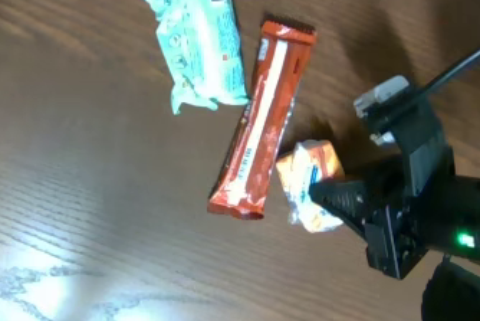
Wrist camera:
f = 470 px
Two claims: the small orange packet at (286, 43) is to the left of the teal packet at (190, 5), or the small orange packet at (286, 43) is to the right of the teal packet at (190, 5), from the camera's view. Which direction appears in the false claim: right or left? Answer in JSON. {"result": "left"}
If the image is given a quarter turn clockwise, would the teal packet at (190, 5) end up above or below the small orange packet at (286, 43)? Answer in JSON. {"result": "above"}
